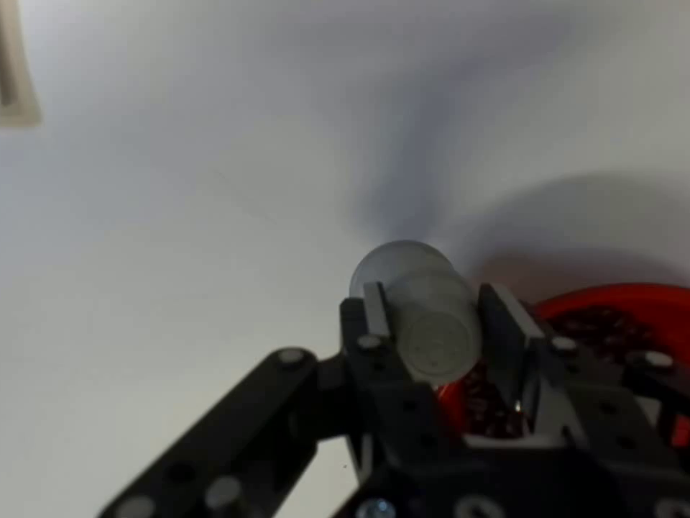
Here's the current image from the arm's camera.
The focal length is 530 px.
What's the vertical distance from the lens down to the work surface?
9.9 inches

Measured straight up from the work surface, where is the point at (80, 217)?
0.0 inches

